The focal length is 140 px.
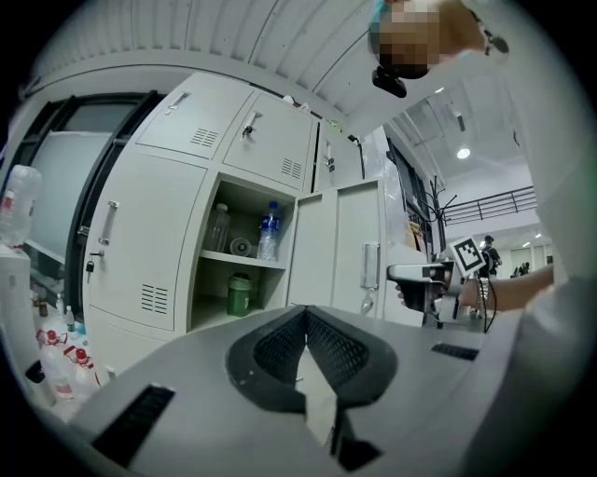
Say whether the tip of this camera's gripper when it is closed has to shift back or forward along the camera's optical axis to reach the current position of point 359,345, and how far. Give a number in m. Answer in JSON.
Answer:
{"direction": "back", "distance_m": 0.056}

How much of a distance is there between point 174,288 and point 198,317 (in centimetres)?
15.9

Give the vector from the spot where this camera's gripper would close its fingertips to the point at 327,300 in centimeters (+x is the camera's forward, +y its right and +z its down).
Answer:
(19.0, 5.5, 8.8)

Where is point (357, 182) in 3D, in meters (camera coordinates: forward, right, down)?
(0.319, 0.142, -0.138)

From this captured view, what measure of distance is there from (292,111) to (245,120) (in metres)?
0.238

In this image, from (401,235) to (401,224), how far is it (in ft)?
0.253

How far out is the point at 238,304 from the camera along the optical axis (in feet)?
1.442

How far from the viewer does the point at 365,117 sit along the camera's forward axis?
1.118 metres

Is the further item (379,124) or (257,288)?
(379,124)

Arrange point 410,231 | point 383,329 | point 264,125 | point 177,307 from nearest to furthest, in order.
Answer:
1. point 383,329
2. point 177,307
3. point 264,125
4. point 410,231

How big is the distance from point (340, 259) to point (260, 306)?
0.439 metres

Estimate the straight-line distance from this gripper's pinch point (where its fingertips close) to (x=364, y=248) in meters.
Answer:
0.220

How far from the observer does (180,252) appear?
26.5 centimetres

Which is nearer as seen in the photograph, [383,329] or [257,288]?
[383,329]

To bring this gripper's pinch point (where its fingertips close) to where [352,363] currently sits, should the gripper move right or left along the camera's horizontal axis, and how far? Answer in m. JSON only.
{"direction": "right", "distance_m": 0.019}

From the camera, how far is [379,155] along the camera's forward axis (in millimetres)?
784

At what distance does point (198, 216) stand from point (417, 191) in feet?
18.048

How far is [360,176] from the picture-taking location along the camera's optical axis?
2.080 ft

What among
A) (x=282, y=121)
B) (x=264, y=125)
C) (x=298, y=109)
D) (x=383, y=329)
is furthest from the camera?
(x=298, y=109)

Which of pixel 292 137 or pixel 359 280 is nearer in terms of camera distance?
pixel 359 280

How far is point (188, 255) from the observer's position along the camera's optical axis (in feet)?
0.899

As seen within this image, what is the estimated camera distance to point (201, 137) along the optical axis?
30.8cm

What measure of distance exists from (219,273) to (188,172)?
44.1 centimetres

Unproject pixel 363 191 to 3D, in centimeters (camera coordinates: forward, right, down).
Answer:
(31.5, 15.4, -11.3)

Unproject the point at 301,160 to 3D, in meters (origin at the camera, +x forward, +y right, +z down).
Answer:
(0.470, 0.007, -0.279)

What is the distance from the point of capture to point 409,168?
152.80 inches

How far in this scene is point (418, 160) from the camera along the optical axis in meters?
3.539
